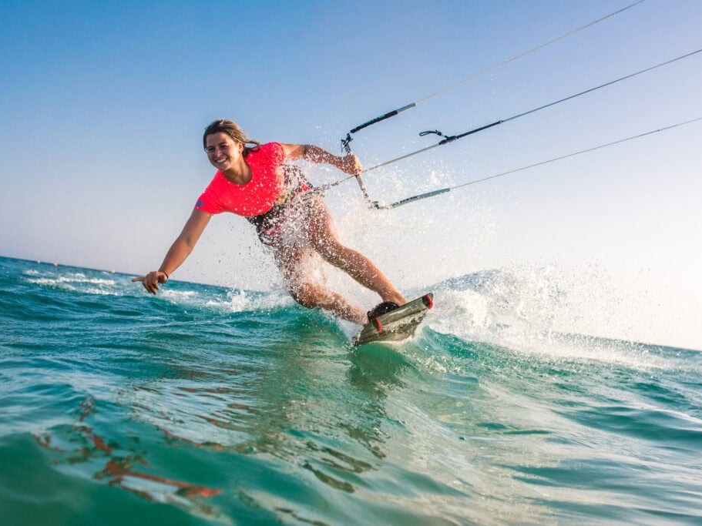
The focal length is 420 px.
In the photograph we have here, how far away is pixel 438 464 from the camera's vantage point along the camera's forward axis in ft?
7.38

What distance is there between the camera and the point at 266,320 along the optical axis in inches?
285

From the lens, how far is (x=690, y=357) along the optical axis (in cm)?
3270

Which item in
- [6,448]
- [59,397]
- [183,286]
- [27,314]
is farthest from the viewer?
[183,286]

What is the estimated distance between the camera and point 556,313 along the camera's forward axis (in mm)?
9321

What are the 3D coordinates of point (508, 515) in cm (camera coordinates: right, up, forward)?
(67, -107, 179)

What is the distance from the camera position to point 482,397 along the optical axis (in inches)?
163

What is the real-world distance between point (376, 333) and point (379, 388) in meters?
1.52

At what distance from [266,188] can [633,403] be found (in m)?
5.27

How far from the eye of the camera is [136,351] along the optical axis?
12.6ft

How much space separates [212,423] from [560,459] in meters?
2.22

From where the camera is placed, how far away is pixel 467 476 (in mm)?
2177

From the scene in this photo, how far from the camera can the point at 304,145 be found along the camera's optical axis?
4979mm

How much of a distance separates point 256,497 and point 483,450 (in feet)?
5.81

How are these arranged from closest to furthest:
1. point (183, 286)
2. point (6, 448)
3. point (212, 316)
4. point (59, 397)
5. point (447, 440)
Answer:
point (6, 448)
point (59, 397)
point (447, 440)
point (212, 316)
point (183, 286)

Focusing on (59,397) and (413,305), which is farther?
(413,305)

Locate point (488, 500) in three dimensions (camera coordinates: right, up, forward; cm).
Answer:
(63, -108, 192)

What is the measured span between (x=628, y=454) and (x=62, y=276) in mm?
29735

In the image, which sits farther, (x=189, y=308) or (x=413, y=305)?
(x=189, y=308)

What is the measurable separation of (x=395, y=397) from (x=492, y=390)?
5.58ft

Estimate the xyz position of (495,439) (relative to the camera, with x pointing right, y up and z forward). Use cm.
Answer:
(101, -124, 297)

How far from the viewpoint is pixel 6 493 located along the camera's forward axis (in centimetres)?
123

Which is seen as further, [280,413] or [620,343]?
[620,343]
